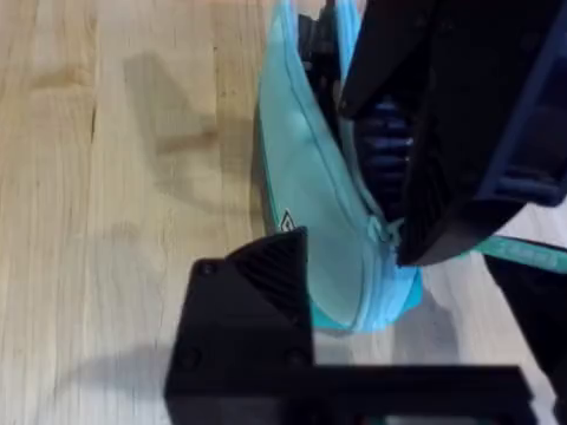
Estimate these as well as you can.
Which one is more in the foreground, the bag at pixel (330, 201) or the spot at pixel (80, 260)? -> The bag at pixel (330, 201).
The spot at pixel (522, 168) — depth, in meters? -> About 0.115 meters.
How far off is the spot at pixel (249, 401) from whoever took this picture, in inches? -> About 4.3 inches.
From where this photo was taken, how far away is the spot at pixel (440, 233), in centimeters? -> About 13.6 centimeters.
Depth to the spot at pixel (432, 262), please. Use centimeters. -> About 15.6 centimeters.
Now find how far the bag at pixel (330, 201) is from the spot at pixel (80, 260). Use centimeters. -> About 18.2 centimeters.
